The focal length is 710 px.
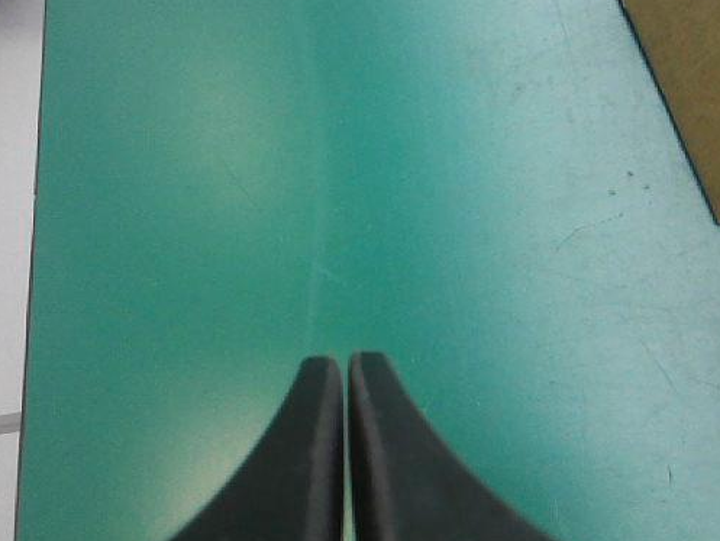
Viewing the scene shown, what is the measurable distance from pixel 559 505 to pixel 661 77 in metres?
0.23

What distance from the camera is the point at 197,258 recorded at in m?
0.43

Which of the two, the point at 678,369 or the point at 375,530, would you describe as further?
the point at 678,369

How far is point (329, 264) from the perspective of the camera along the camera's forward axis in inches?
16.30

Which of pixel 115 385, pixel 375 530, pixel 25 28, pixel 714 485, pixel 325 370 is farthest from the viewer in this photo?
pixel 25 28

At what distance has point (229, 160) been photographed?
1.465ft

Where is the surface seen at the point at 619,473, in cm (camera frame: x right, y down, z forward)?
(12.2, 9.5, 35.3)

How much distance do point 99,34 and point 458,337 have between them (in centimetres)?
33.2

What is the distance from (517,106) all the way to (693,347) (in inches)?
6.16

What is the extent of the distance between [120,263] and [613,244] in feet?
0.95

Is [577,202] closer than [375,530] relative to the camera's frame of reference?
No

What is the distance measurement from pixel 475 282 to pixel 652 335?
89 millimetres

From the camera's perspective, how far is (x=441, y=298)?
394mm

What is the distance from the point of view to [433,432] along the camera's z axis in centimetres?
9.0

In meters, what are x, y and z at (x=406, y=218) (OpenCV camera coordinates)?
(0.026, -0.030, 0.409)

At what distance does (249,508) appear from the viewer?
0.249ft

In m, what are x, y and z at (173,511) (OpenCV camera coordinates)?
(-0.102, 0.131, 0.401)

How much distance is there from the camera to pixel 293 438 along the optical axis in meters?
0.09

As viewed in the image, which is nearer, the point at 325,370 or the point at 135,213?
the point at 325,370

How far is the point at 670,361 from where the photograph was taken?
1.178 ft

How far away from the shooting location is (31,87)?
4.627 ft

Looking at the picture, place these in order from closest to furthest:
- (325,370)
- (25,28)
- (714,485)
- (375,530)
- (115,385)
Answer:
(375,530) → (325,370) → (714,485) → (115,385) → (25,28)

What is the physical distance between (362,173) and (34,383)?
0.24m
